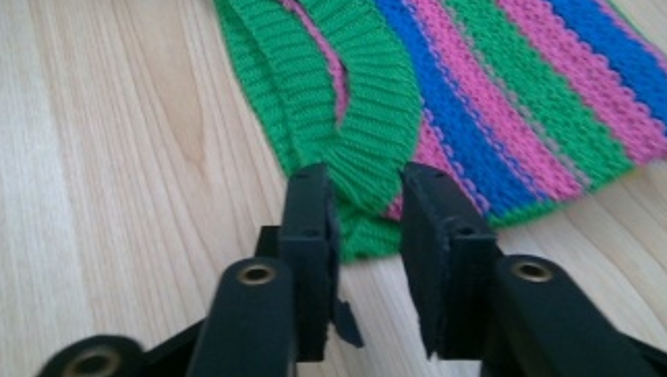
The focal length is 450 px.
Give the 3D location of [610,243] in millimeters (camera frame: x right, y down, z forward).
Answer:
(91, 18, 150)

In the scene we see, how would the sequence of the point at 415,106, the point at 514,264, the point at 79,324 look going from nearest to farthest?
1. the point at 514,264
2. the point at 79,324
3. the point at 415,106

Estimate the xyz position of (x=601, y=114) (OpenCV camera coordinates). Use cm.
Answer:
(8.1, -2.2, 13.5)

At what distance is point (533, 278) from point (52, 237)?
0.415 ft

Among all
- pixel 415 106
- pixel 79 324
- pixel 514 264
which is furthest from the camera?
pixel 415 106

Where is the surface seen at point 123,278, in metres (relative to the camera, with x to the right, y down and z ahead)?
(-0.059, 0.025, 0.127)

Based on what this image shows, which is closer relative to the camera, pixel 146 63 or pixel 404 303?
pixel 404 303

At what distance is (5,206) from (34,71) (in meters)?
0.049

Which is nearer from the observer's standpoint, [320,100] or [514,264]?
[514,264]

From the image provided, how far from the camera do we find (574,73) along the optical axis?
0.141 m

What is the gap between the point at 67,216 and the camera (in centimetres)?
13.2

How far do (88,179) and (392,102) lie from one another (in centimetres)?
9.7

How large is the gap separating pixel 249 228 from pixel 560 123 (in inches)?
3.95

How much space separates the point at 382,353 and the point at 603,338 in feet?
0.261

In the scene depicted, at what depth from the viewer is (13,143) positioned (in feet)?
0.454

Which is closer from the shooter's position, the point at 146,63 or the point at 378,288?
the point at 378,288

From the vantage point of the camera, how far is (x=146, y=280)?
0.127 metres

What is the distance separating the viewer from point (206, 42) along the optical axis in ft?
0.530

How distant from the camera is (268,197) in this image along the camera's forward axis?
0.462 ft

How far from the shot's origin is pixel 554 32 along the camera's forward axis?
0.148 metres

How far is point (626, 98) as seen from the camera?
0.135 m

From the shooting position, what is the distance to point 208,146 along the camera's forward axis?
0.146 m
